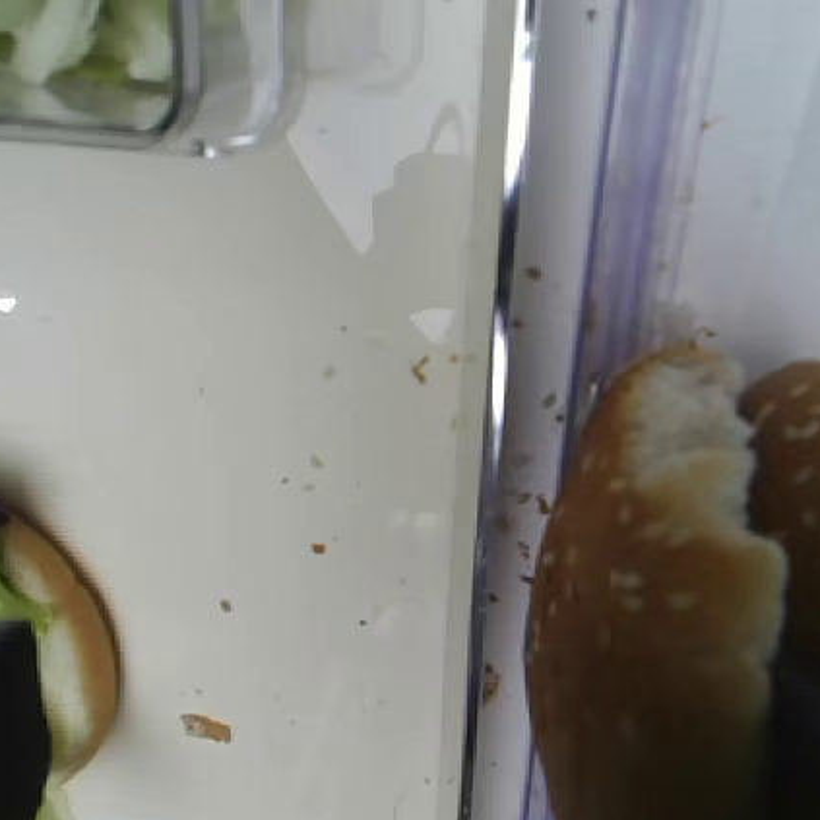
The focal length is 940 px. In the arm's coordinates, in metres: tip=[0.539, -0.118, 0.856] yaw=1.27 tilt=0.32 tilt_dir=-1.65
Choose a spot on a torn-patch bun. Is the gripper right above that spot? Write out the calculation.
Torn-patch bun: pixel (658, 590)
Spot straight below the gripper: (489, 431)
Gap right in the image ≈ 0.032 m
Gap up in the image ≈ 0.019 m, after correcting for the viewing angle (in raw pixels, the point is below the landing spot)
Image right, in the arm's axes = (cos(yaw), sin(yaw)) = (cos(1.27), sin(1.27)) = (0.296, 0.955)
Image up, in the arm's axes = (-sin(yaw), cos(yaw)) = (-0.955, 0.296)
Move = gap right · image right + gap up · image up = 0.032 · (0.296, 0.955) + 0.019 · (-0.955, 0.296) = (-0.009, 0.036) m
Goal = tip + move = (0.539, -0.118) + (-0.009, 0.036) = (0.530, -0.082) m
Length of the move = √((-0.009)² + 0.036²) = 0.037 m
Lined up (within 0.02 m)? 0.037 ≥ 0.02, so no
